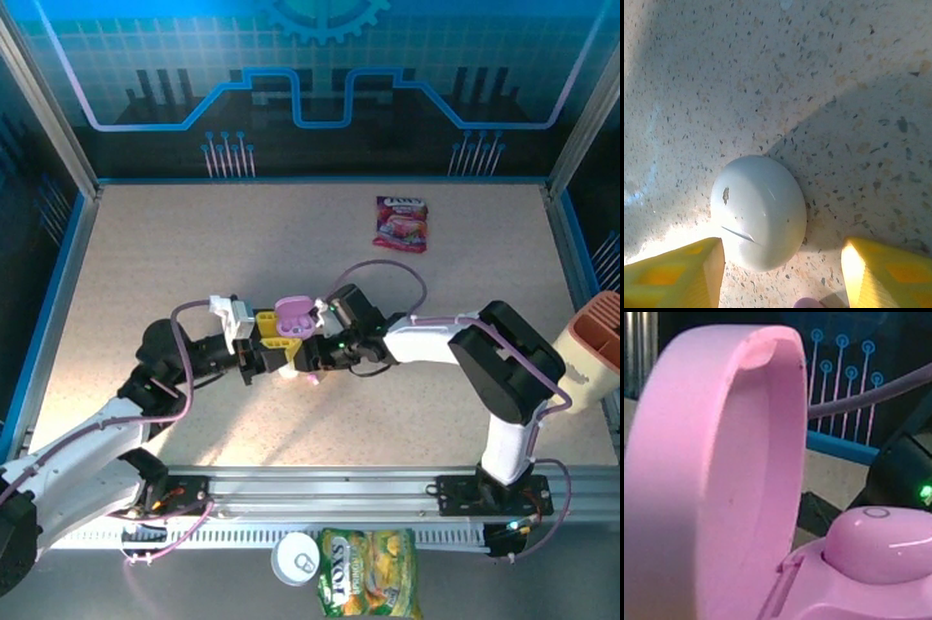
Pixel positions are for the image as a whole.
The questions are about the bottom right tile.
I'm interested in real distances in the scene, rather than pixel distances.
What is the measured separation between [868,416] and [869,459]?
5.9 cm

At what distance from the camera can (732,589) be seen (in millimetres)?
75

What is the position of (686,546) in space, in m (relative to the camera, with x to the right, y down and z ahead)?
(-0.008, 0.007, 0.055)

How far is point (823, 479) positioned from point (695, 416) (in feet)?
2.154

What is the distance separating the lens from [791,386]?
0.305 feet

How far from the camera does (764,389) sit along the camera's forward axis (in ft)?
0.292

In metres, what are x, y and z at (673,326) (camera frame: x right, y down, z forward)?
(-0.146, -0.202, 0.906)

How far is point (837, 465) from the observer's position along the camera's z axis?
745 millimetres

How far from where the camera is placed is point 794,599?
78 mm

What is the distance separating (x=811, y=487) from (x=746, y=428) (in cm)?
60.9

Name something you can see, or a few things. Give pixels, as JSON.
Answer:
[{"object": "lid", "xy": [709, 489]}]

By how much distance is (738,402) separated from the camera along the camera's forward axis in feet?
0.260

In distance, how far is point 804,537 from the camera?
7.96 inches

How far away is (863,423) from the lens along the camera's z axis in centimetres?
81.4
